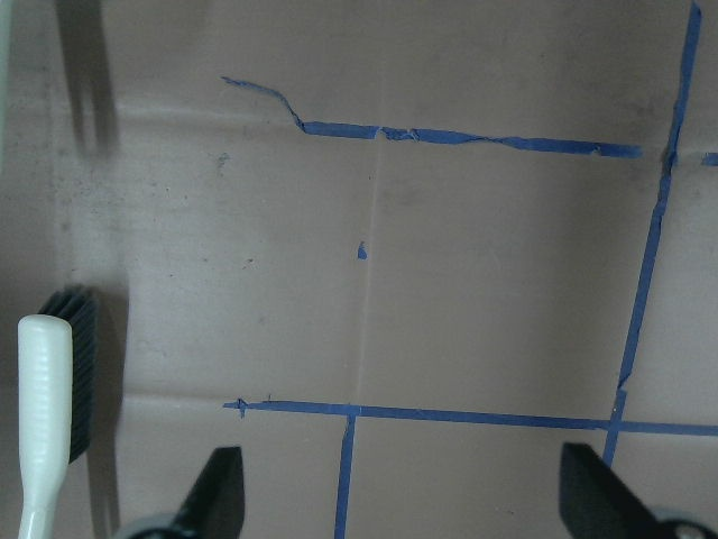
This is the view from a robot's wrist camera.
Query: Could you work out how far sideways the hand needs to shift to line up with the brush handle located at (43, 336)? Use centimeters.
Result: 24.8 centimeters left, approximately.
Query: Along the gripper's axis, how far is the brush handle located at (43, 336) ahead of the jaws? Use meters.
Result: Looks like 0.223 meters.
